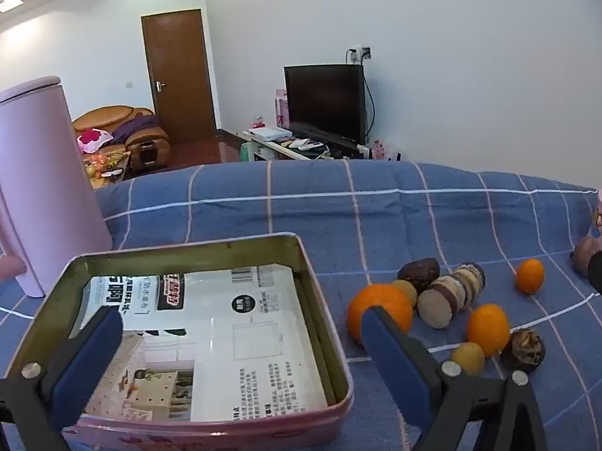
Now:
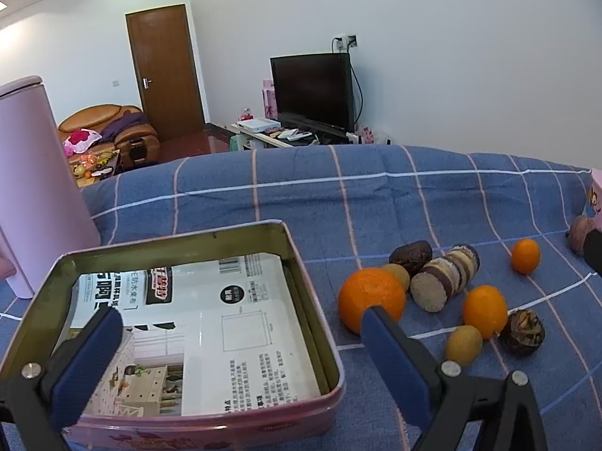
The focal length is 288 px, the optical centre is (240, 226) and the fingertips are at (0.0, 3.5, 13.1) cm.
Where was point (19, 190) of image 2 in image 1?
[34, 191]
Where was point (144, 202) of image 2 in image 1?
[158, 208]
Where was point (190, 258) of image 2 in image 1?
[202, 266]
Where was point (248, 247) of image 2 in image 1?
[261, 258]
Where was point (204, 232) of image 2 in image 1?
[218, 242]
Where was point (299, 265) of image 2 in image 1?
[311, 278]
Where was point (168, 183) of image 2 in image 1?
[182, 190]
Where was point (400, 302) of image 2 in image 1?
[407, 317]
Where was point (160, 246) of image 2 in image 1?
[173, 253]
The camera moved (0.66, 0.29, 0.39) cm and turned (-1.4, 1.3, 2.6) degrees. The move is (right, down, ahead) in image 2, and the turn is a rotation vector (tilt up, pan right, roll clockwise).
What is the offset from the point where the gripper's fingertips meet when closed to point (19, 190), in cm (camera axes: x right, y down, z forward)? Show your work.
Match in image 1: (34, 191)
Lens distortion: too large to triangulate
Depth by eye ≈ 20.9 cm
Right of the camera ≈ -20.5 cm
Down from the camera ≈ -3.3 cm
Offset = (right, down, depth) - fingertips = (-20.5, -3.3, 20.9) - (0.0, 3.5, 13.1) = (-20.5, -6.8, 7.8) cm
Is that point where the fingertips would close? no
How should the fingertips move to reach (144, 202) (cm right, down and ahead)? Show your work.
Match in image 1: (158, 208)
Lens distortion: small
With the camera's turn undone = (158, 208) rotated by (1.4, -1.3, -2.6) degrees = (150, 205)
Disparity in x = 150 - 144 = 6 px, too small to triangulate
Depth by eye ≈ 32.8 cm
Right of the camera ≈ -11.3 cm
Down from the camera ≈ -2.9 cm
Offset = (right, down, depth) - fingertips = (-11.3, -2.9, 32.8) - (0.0, 3.5, 13.1) = (-11.3, -6.4, 19.7) cm
Is that point where the fingertips would close? no
